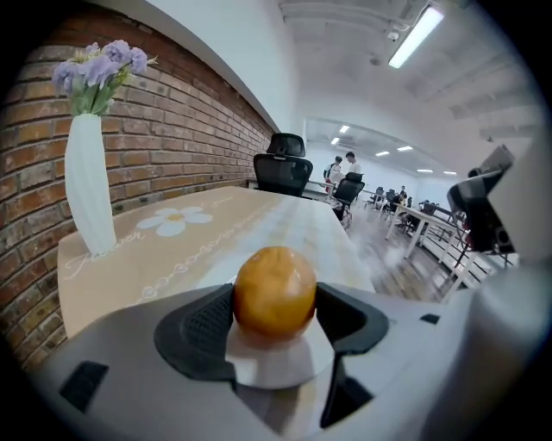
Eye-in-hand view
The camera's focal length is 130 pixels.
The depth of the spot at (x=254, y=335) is 0.07m.
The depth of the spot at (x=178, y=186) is 0.56m.
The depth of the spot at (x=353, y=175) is 1.95m.
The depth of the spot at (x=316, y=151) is 5.16m.
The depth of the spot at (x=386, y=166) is 4.74m.
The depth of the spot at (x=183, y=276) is 0.14m.
